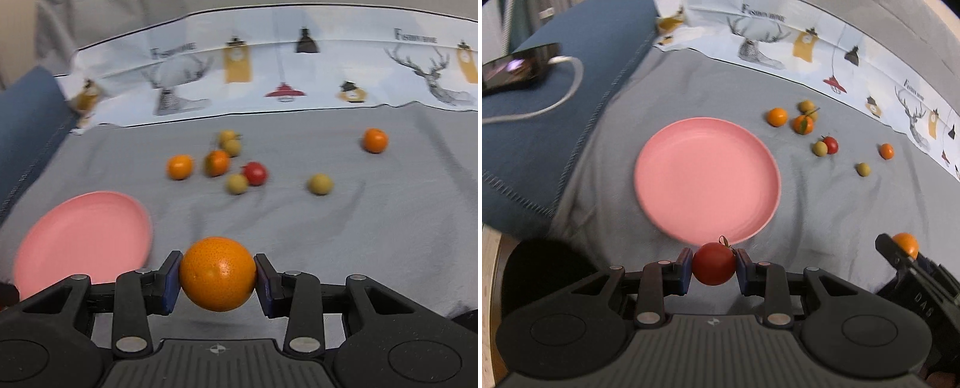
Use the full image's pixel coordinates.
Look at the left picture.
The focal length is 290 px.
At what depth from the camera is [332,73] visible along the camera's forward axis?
1.936 feet

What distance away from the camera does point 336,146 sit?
17.19 inches

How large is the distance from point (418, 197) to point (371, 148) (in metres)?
0.113

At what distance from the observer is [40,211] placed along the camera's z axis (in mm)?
399

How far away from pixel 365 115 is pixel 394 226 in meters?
0.252

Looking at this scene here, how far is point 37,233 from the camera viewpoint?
344 mm

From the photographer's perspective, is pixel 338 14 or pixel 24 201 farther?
pixel 338 14

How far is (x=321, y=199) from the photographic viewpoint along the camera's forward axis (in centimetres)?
36.3

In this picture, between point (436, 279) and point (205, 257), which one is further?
point (436, 279)

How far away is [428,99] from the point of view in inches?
19.94

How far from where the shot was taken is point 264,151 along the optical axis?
450 mm

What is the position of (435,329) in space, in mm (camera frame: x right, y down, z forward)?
(50, 34, 56)

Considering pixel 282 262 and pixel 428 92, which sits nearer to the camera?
pixel 282 262

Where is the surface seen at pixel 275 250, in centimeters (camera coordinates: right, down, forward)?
(4.0, 6.1, 31.5)

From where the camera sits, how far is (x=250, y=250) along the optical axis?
319 mm

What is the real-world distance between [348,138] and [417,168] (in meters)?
0.125

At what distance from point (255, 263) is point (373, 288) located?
59 millimetres
